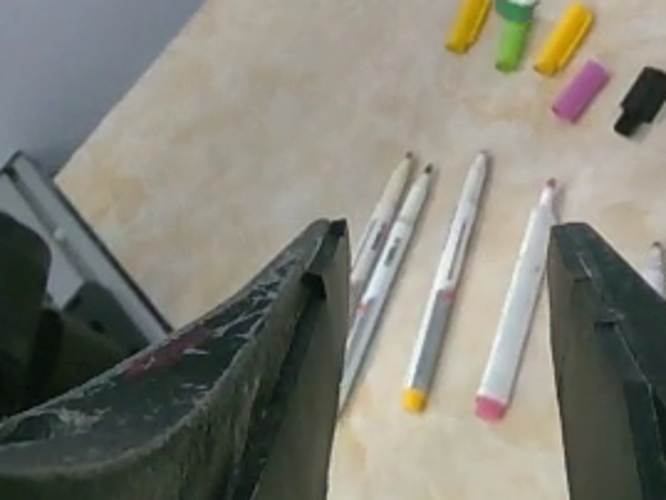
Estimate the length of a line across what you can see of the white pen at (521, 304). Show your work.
True size ≈ 10.7 cm
Endpoints: (487, 419), (556, 187)
Apparent size = √((556 − 487)² + (419 − 187)²) = 242 px
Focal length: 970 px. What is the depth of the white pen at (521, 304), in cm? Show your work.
Distance from the camera = focal length × true size ÷ apparent size = 970 × 10.7 ÷ 242 = 42.9 cm
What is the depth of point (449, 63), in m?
0.539
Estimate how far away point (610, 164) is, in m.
0.438
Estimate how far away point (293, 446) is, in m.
0.101
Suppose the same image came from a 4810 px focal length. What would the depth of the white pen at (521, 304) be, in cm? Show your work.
Distance from the camera = focal length × true size ÷ apparent size = 4810 × 10.7 ÷ 242 = 212.7 cm
